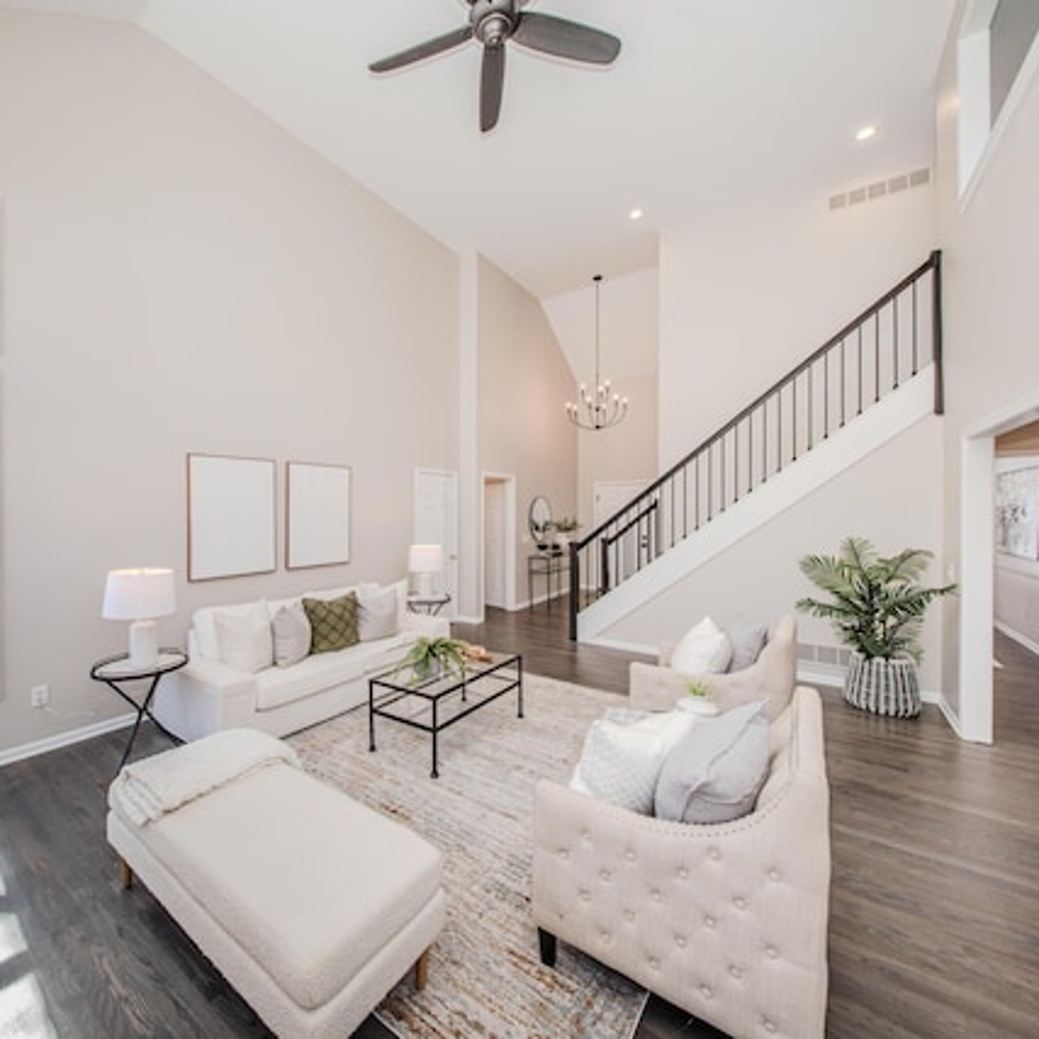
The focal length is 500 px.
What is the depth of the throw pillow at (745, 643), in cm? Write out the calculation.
Endpoints: (741, 621), (741, 671)
Actual size ~ 29.8 cm
Size in pixels = 671 - 621 = 50 px
Distance = focal length * actual size / size in pixels = 500 * 29.8 / 50 = 298.0 cm
